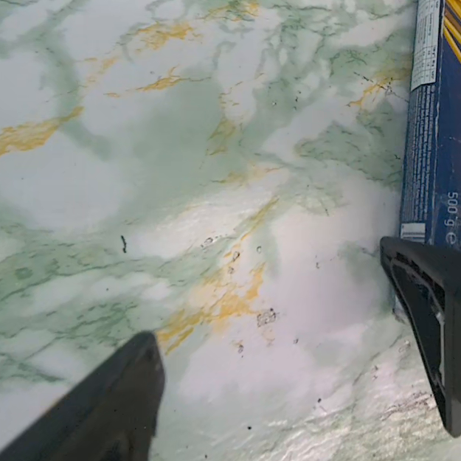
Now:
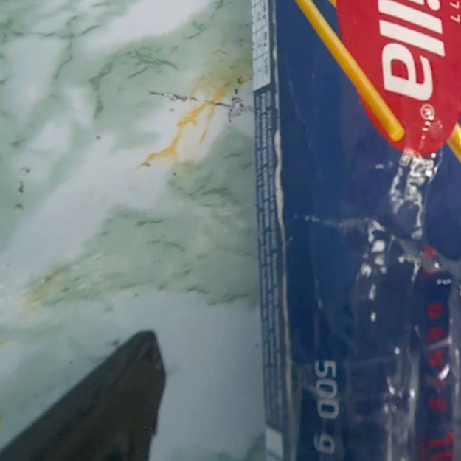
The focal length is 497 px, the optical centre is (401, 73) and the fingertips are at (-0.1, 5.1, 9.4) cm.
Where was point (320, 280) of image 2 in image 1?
[454, 162]
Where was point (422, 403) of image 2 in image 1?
out of view
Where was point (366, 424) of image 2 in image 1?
out of view
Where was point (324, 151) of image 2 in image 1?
[459, 114]
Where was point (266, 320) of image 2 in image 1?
[417, 180]
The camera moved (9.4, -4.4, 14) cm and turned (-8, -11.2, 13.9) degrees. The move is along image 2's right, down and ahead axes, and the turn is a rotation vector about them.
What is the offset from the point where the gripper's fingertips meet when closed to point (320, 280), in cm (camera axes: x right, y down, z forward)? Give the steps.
Same point in image 1: (454, 162)
Lens distortion: small
Without the rotation = (454, 162) rotated by (8, 11.2, -13.9) degrees = (566, 67)
Parallax in x = 566 - 320 = 246 px
Pixels from centre = 566 - 401 = 165 px
Depth = (focal length × move right - pixels from centre × move ahead) / parallax = (497 × 9.4 - 165 × 14) / 246 = (4671.8 - 2310) / 246 = 2361.8 / 246 = 9.6 cm
Right of the camera ≈ -1.6 cm
Down from the camera ≈ 3.8 cm
Offset = (right, down, depth) - fingertips = (-1.6, 3.8, 9.6) - (-0.1, 5.1, 9.4) = (-1.5, -1.3, 0.2) cm
Between the fingers? maybe
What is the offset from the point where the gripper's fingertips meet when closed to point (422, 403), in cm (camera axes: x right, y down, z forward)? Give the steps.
Same point in image 1: out of view, so can't triangulate
Depth ≈ 9.8 cm
Right of the camera ≈ 0.4 cm
Down from the camera ≈ 6.1 cm
Offset = (right, down, depth) - fingertips = (0.4, 6.1, 9.8) - (-0.1, 5.1, 9.4) = (0.5, 1.0, 0.4) cm
Between the fingers? maybe
